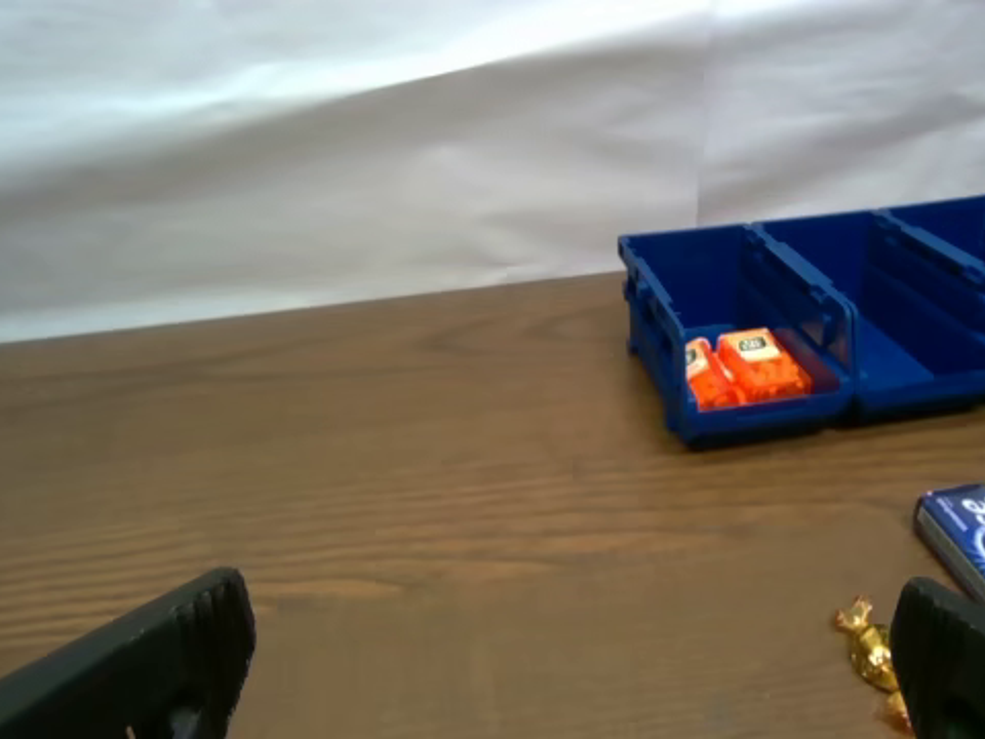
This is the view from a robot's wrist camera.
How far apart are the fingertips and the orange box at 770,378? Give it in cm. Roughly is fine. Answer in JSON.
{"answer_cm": 33}
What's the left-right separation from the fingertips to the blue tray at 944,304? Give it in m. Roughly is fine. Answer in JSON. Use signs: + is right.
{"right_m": 0.23}
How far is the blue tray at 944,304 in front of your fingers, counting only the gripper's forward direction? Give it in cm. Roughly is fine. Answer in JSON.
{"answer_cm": 35}
